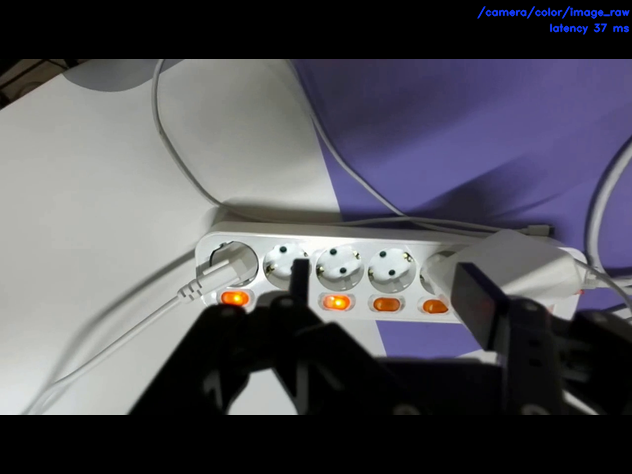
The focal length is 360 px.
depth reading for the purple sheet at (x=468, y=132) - 30 centimetres
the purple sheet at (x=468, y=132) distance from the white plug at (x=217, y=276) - 23 centimetres
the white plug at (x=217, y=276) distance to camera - 27 centimetres
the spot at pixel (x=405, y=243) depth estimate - 28 centimetres
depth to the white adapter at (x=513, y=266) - 23 centimetres
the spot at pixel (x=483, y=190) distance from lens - 31 centimetres
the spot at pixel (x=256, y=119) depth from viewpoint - 29 centimetres
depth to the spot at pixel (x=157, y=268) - 33 centimetres
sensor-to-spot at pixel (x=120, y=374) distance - 36 centimetres
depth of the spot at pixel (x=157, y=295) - 34 centimetres
